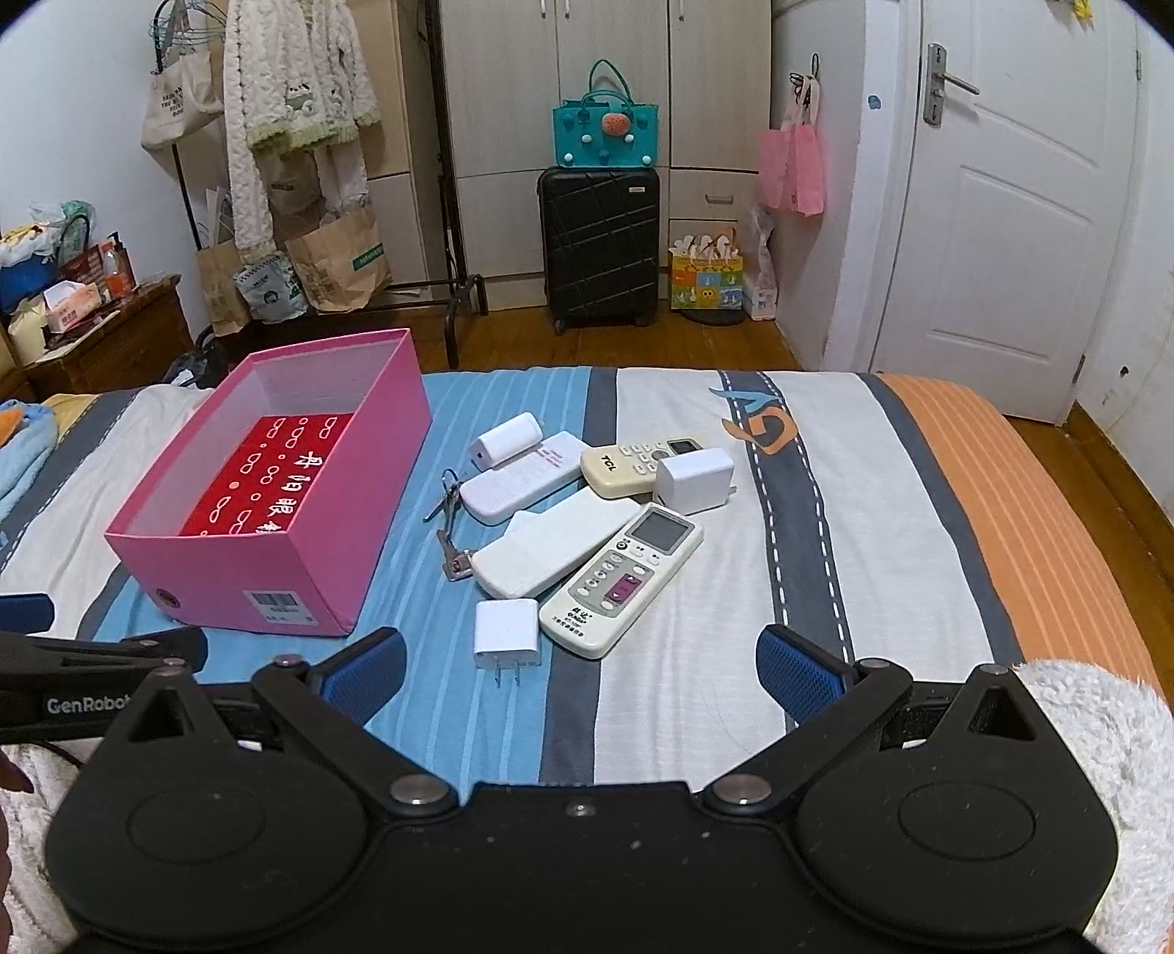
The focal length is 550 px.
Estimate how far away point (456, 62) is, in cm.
126.0
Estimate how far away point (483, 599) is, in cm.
41.3
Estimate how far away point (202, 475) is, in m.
0.467
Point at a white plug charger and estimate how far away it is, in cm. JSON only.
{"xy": [507, 632], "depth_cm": 36.6}
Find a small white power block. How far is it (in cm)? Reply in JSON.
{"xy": [507, 437], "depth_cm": 49.7}
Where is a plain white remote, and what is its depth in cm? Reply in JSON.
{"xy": [551, 555], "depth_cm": 41.4}
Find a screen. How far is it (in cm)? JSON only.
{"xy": [660, 528], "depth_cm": 43.2}
